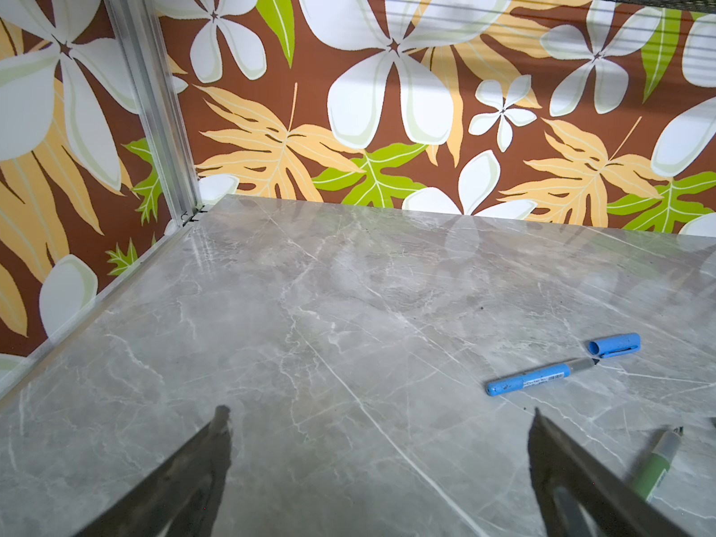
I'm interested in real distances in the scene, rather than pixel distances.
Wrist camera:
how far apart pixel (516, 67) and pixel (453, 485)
Around 0.463 metres
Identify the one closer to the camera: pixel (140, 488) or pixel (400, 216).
Pixel (140, 488)
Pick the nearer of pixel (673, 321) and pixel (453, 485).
Pixel (453, 485)
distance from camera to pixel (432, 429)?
Around 0.222 metres
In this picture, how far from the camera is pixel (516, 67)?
Around 0.393 metres
